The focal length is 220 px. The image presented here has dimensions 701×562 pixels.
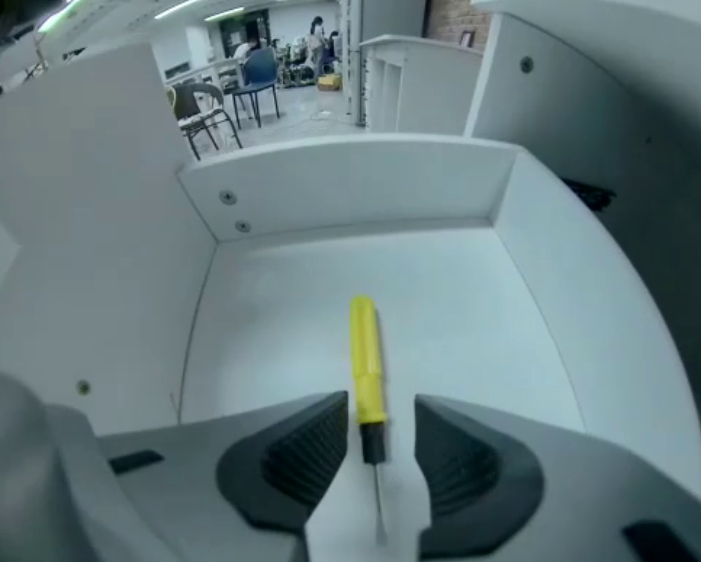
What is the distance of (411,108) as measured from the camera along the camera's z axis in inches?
22.89

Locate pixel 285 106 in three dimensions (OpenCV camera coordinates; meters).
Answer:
(-0.942, -2.292, 2.499)

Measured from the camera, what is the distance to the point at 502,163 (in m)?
0.147

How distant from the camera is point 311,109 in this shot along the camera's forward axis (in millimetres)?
2329

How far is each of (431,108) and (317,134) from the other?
1.549m

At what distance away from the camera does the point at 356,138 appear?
5.54 inches

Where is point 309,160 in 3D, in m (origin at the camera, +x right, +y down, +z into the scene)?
(-0.031, -0.086, 0.149)

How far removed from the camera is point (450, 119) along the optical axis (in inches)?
23.62

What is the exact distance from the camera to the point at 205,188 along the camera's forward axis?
0.161 m

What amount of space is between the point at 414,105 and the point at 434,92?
3.04 inches

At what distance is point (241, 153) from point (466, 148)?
170 millimetres

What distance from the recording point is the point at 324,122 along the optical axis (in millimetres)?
1995

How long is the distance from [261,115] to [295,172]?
3.101m

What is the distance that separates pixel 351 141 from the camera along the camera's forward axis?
5.51 inches

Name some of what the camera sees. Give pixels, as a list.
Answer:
- yellow-handled screwdriver (363, 365)
- open white drawer (354, 188)
